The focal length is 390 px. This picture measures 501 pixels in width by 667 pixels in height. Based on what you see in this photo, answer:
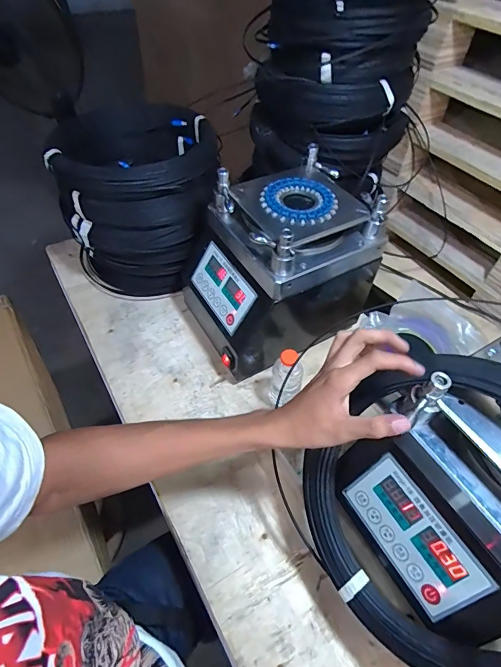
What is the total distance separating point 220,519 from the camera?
0.568 m

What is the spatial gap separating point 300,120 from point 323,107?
0.058 metres

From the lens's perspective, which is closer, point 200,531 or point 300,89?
point 200,531

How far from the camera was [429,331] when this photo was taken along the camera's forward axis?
2.178 feet

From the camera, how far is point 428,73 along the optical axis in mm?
867

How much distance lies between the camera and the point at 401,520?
0.437 m

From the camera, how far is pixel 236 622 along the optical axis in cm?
49.5

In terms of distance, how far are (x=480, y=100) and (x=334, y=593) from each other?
0.965m

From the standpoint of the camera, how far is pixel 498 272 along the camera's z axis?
0.914 metres

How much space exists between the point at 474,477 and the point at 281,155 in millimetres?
770

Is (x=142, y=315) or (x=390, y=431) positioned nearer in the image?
(x=390, y=431)

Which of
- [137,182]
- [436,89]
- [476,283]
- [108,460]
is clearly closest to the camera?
[108,460]

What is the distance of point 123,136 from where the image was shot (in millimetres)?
837

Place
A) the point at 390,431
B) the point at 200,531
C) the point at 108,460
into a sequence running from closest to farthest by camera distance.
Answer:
1. the point at 390,431
2. the point at 108,460
3. the point at 200,531

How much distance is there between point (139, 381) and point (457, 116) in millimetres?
978

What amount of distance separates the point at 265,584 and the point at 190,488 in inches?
6.61

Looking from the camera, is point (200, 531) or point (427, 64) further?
point (427, 64)

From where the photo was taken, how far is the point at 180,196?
69.3cm

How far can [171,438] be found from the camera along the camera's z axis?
1.347 feet

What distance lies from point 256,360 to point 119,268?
33.5 cm

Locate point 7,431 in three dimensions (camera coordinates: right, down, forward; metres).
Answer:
(-0.205, 0.083, 0.328)

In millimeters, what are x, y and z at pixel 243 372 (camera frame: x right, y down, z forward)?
(-13, 72, 723)

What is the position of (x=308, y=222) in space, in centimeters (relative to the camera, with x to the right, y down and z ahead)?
(8.6, -16.5, 58.0)
